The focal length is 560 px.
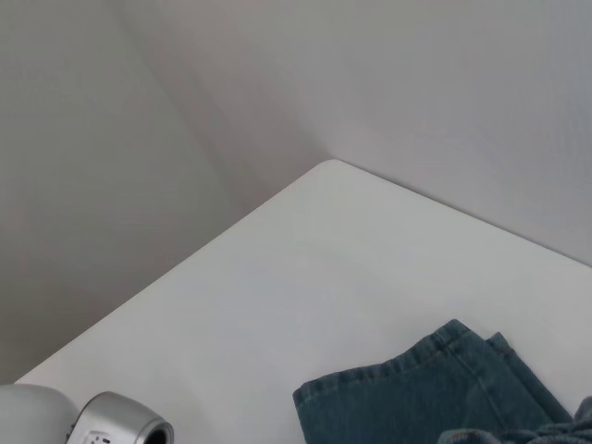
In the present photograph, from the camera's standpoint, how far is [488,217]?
0.613 metres

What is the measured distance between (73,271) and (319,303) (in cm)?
126.0

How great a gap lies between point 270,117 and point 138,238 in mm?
893

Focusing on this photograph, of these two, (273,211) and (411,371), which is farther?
(273,211)

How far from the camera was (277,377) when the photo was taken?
22.92 inches

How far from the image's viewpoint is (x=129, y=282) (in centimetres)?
179.6

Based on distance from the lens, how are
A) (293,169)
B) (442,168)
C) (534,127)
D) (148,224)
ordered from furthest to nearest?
(148,224), (293,169), (442,168), (534,127)

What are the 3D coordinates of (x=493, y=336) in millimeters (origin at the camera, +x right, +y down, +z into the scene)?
(169, 100, 500)

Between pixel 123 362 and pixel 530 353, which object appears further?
pixel 123 362

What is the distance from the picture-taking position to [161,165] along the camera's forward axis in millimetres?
1682

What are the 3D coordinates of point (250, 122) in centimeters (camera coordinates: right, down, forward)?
(-10.5, -20.4, 113.5)

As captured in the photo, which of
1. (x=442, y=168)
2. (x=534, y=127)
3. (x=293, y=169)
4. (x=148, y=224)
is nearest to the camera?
(x=534, y=127)

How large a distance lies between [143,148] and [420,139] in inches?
46.47

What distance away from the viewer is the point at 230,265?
0.782m

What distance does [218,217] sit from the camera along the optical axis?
6.069ft

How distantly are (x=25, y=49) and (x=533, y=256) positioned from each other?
1288 mm

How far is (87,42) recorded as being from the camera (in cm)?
143.2

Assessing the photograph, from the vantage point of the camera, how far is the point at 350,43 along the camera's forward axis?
60.2 cm

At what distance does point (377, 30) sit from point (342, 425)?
37.0 cm

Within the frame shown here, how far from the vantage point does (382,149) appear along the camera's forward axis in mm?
715

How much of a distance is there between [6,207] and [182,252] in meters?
0.535

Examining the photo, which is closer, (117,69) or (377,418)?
(377,418)

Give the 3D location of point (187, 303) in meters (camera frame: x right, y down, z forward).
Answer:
(-0.155, 0.109, 0.756)
